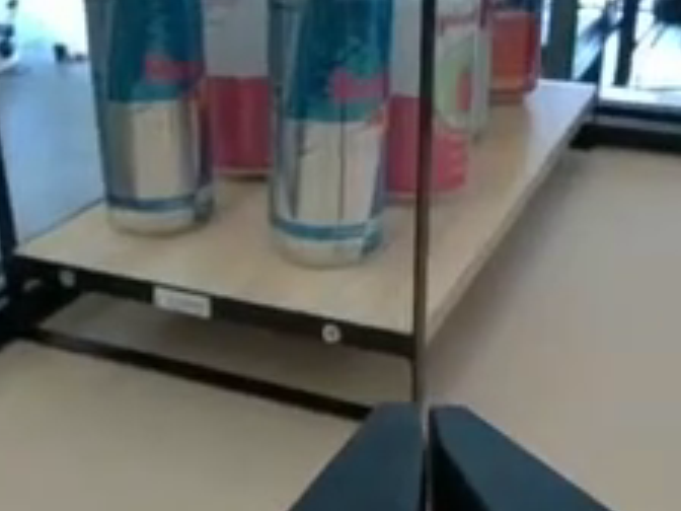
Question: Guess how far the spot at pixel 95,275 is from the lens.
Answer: 44.1 centimeters

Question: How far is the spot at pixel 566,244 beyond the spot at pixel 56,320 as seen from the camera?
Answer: 8.9 centimeters

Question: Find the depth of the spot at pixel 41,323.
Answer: 48.6 centimeters

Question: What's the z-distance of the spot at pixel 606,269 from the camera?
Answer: 55.2 centimeters

